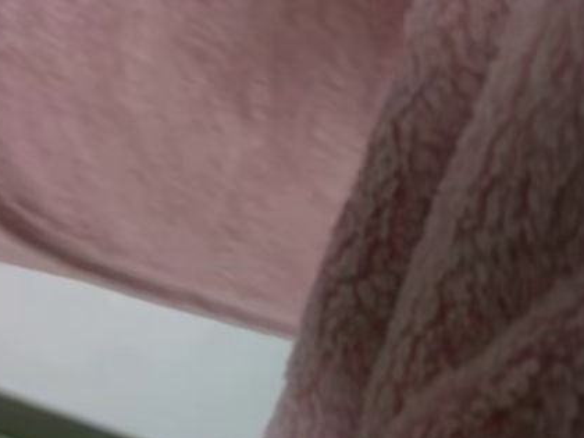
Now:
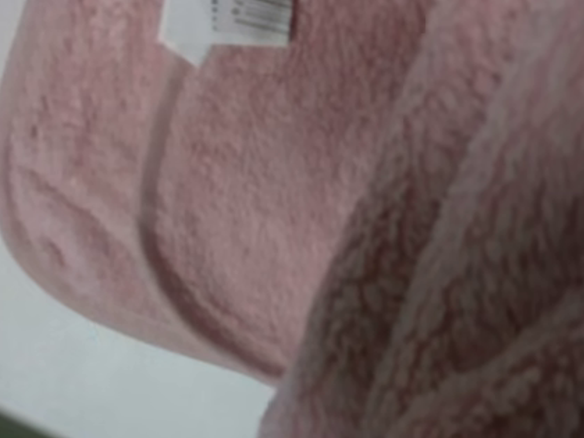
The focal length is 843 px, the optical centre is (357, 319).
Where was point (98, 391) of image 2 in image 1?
out of view
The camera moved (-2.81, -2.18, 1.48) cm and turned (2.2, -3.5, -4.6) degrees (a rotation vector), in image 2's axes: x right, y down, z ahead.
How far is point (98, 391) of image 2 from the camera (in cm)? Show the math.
In image 1: out of view, so can't triangulate
Depth by eye ≈ 21.1 cm
